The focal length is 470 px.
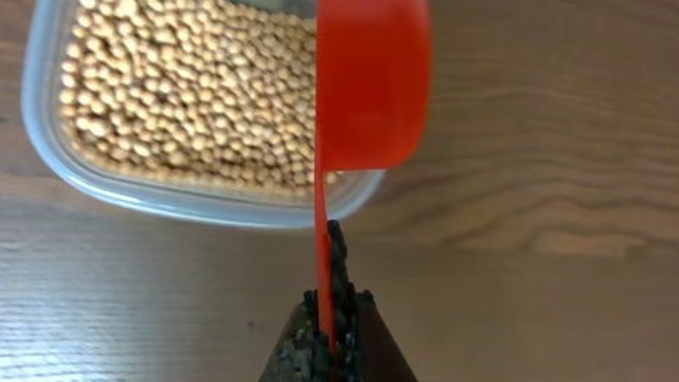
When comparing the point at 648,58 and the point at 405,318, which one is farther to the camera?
the point at 648,58

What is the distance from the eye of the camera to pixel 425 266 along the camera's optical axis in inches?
13.11

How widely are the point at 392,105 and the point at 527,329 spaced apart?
320 mm

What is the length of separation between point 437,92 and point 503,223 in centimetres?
11.2

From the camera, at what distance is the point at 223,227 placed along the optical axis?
278mm

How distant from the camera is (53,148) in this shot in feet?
0.588

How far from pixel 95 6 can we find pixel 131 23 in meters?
0.015

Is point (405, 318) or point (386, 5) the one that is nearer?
point (386, 5)

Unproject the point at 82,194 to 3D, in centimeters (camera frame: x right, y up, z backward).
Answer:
(-14.0, -0.2, -24.7)

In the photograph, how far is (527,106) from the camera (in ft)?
1.153

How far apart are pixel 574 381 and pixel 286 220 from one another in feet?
1.042

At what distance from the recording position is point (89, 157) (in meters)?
0.192

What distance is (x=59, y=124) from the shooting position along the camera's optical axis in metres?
0.183

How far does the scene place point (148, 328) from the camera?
0.268 metres

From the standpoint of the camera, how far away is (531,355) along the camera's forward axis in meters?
0.378

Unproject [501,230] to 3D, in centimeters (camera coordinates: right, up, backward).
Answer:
(12.1, -2.9, -35.5)

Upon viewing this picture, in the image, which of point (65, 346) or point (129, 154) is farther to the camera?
point (65, 346)
